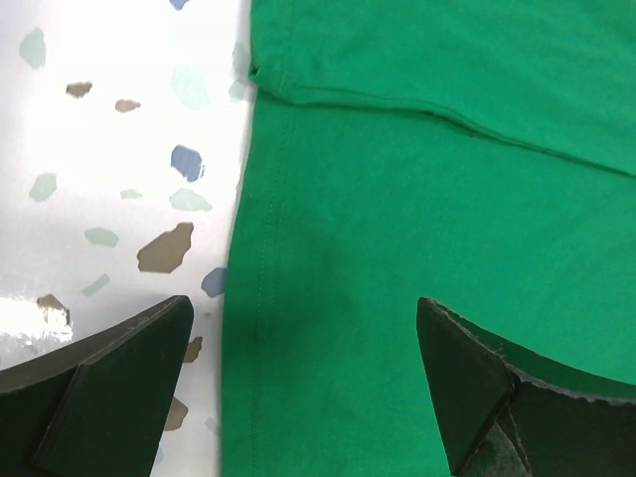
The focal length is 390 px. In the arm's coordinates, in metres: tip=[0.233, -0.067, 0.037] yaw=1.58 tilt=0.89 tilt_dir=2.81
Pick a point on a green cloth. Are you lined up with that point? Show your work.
Green cloth: pixel (442, 151)
Spot straight below the gripper: (279, 293)
Error right in the image ≈ 0.092 m
Error up in the image ≈ 0.072 m
Image right, in the arm's axes = (cos(yaw), sin(yaw)) = (cos(1.58), sin(1.58)) = (-0.009, 1.000)
Image up, in the arm's axes = (-sin(yaw), cos(yaw)) = (-1.000, -0.009)
Move = error right * image right + error up * image up = 0.092 * (-0.009, 1.000) + 0.072 * (-1.000, -0.009) = (-0.073, 0.091) m
New position = tip + move = (0.233, -0.067) + (-0.073, 0.091) = (0.160, 0.024) m
Length of the move = sqrt((-0.073)^2 + 0.091^2) = 0.117 m
Lined up (within 0.02 m)? 0.117 >= 0.02, so no
